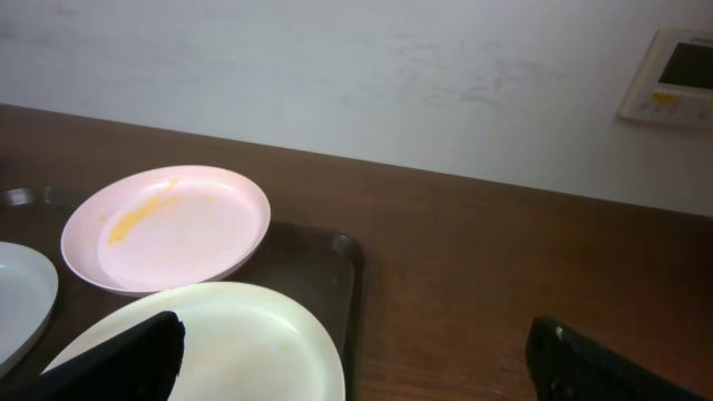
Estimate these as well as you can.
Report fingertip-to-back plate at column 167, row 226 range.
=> 34.4 cm
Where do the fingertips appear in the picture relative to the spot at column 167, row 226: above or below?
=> below
